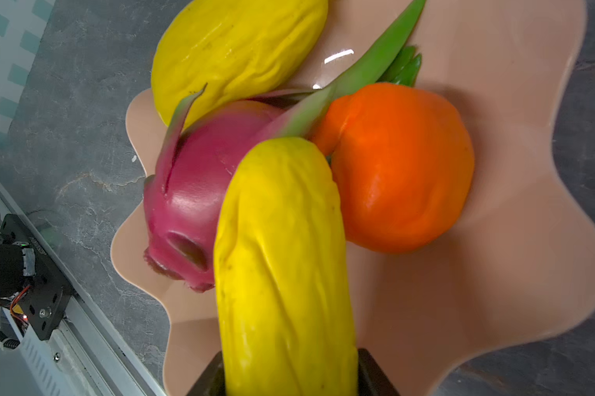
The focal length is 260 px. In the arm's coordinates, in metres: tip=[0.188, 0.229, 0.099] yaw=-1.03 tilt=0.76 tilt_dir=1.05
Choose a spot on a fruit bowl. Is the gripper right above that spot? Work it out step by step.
Fruit bowl: pixel (511, 279)
Where the gripper would land: (290, 367)
Error right in the picture ≈ 0.077 m
Error up in the picture ≈ 0.029 m
Picture right, in the arm's axes = (cos(yaw), sin(yaw)) = (cos(-1.03), sin(-1.03)) = (0.515, -0.857)
Picture up, in the arm's axes = (-sin(yaw), cos(yaw)) = (0.857, 0.515)
Move = error right × picture right + error up × picture up = 0.077 × (0.515, -0.857) + 0.029 × (0.857, 0.515) = (0.065, -0.051) m
New position = tip + move = (0.188, 0.229) + (0.065, -0.051) = (0.253, 0.178) m
Distance to move = √(0.065² + (-0.051)²) = 0.083 m
Lined up (within 0.02 m)? 0.083 ≥ 0.02, so no
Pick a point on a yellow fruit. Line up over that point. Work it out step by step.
Yellow fruit: pixel (280, 248)
Where the gripper would land: (290, 367)
Error right in the picture ≈ 0.012 m (measured parallel to the ground, though from here the point appears left of the landing spot)
Error up in the picture ≈ 0.039 m
Picture right, in the arm's axes = (cos(yaw), sin(yaw)) = (cos(-1.03), sin(-1.03)) = (0.515, -0.857)
Picture up, in the arm's axes = (-sin(yaw), cos(yaw)) = (0.857, 0.515)
Move = error right × picture right + error up × picture up = 0.012 × (0.515, -0.857) + 0.039 × (0.857, 0.515) = (0.040, 0.010) m
New position = tip + move = (0.188, 0.229) + (0.040, 0.010) = (0.228, 0.239) m
Distance to move = √(0.040² + 0.010²) = 0.041 m
Already lined up (within 0.02 m)? 0.041 ≥ 0.02, so no
